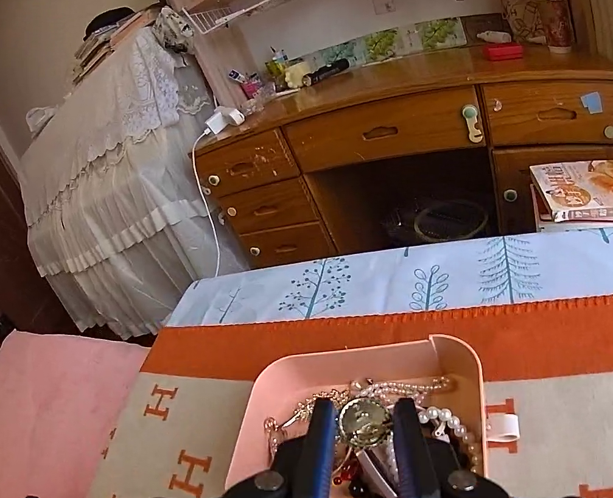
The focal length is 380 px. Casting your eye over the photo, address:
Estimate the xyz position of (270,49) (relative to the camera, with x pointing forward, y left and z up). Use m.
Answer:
(1.324, 0.166, 0.792)

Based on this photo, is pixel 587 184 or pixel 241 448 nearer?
pixel 241 448

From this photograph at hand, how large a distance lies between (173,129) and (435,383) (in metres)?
1.216

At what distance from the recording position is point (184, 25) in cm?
102.2

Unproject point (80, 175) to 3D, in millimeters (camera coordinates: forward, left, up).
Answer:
(1362, 967, 350)

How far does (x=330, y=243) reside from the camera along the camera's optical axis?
1.154 meters

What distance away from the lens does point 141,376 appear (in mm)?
439

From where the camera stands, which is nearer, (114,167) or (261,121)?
(261,121)

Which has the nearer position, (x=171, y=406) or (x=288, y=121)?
(x=171, y=406)

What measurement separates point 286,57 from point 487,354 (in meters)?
1.365

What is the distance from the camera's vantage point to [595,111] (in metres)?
0.589

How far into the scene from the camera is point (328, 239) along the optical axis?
114.6 centimetres

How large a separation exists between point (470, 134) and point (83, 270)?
65.64 inches

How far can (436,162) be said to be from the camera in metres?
1.161

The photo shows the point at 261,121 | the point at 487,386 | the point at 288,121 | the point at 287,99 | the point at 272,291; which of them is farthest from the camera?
the point at 287,99

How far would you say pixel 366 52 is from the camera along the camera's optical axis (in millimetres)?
1222

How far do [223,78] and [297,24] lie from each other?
1.121ft

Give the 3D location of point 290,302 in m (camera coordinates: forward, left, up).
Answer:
(0.429, 0.019, -0.061)

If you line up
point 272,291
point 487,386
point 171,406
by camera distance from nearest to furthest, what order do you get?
point 487,386 → point 171,406 → point 272,291

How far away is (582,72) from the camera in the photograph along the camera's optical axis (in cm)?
55.0

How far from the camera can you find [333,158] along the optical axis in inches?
37.81

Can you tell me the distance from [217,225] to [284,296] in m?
0.921

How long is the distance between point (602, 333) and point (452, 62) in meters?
0.855
